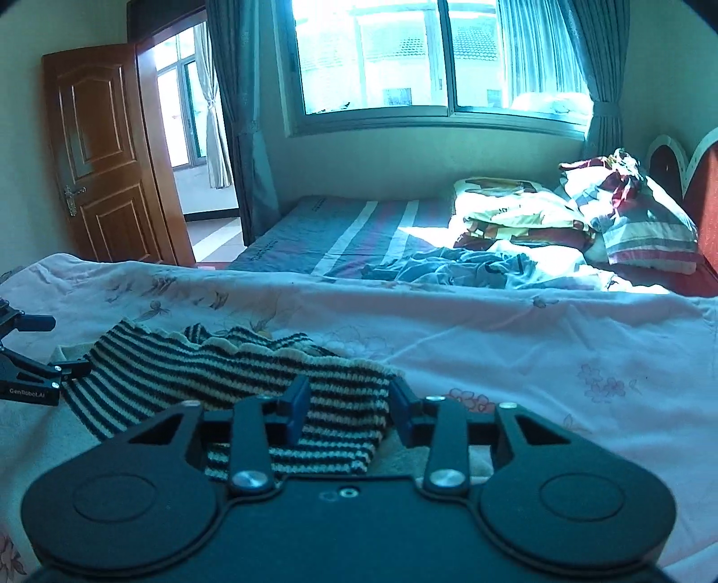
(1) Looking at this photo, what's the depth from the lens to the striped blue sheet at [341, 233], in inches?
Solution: The camera is 51.8 inches from the striped blue sheet at [341, 233].
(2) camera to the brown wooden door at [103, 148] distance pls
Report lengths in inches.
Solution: It's about 61.6 inches away.
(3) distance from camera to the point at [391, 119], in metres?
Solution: 1.545 metres from the camera.
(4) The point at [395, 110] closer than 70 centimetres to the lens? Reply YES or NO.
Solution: NO
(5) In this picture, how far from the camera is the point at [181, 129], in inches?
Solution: The camera is 131.2 inches from the point at [181, 129].
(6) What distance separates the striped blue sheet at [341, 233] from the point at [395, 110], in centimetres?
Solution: Looks like 81.2 centimetres.
